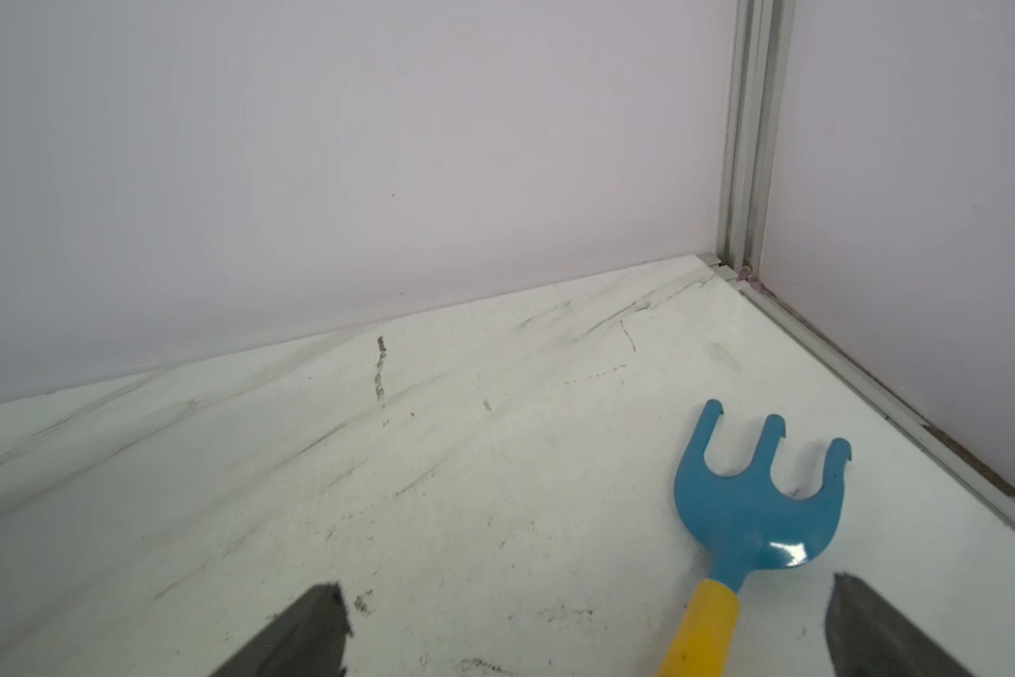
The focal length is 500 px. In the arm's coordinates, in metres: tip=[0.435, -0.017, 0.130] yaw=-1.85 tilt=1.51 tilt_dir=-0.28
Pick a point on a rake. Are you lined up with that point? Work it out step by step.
Rake: at (753, 513)
Going straight down, the gripper lands: below the image
Gap right in the image: about 0.069 m
Gap up in the image: about 0.093 m
Image right, in the arm's axes = (cos(yaw), sin(yaw)) = (cos(-1.85), sin(-1.85)) = (-0.276, -0.961)
Image up, in the arm's axes = (-sin(yaw), cos(yaw)) = (0.961, -0.276)
Move = gap right * image right + gap up * image up = 0.069 * (-0.276, -0.961) + 0.093 * (0.961, -0.276) = (0.070, -0.092) m
Goal = tip + move = (0.435, -0.017) + (0.070, -0.092) = (0.505, -0.109) m
Length of the move = sqrt(0.070^2 + (-0.092)^2) = 0.116 m
Lined up (within 0.02 m)? 0.116 >= 0.02, so no
